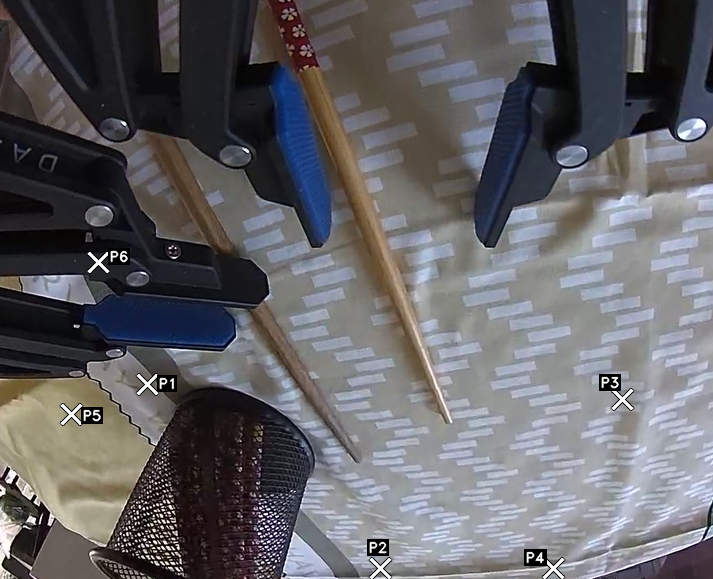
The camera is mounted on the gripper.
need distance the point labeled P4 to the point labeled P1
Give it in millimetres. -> approx. 284 mm
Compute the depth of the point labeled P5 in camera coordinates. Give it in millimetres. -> approx. 232 mm
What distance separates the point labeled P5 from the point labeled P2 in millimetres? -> approx. 250 mm
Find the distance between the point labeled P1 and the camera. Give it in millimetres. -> approx. 195 mm
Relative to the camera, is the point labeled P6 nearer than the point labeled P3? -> yes
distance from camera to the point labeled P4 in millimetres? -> approx. 218 mm
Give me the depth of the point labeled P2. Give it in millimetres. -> approx. 259 mm
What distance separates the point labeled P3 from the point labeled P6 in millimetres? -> approx. 190 mm
